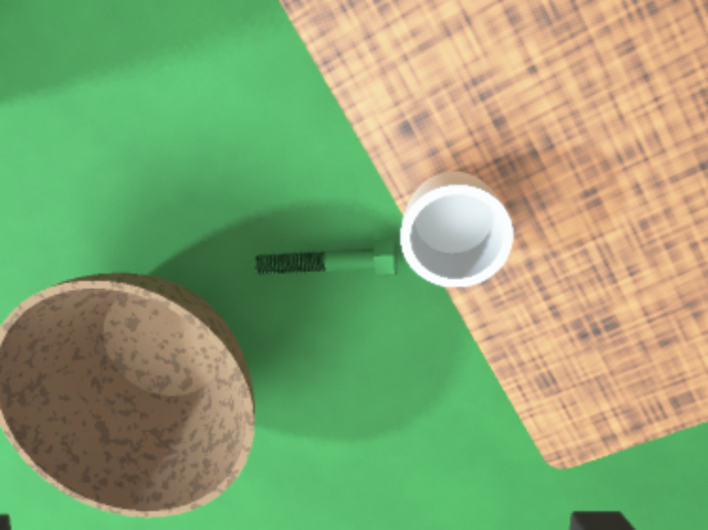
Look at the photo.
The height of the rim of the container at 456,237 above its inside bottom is 2 centimeters.
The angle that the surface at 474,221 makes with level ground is 0°.
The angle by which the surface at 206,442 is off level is 64°.
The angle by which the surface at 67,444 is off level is 69°.
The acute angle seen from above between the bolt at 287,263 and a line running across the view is 5°.
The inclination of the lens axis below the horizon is 66°.
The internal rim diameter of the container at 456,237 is 3 centimeters.
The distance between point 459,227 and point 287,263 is 6 centimeters.
